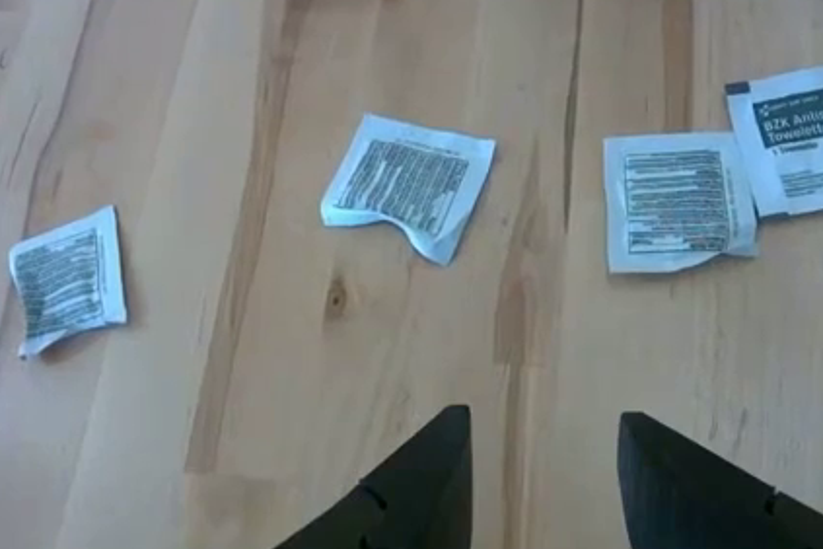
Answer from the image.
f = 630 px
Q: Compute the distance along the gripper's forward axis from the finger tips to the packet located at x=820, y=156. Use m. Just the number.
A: 0.130
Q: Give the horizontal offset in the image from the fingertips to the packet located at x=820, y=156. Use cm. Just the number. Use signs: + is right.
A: +10.4
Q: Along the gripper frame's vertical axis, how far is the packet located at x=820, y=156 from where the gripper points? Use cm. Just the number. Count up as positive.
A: +3.6
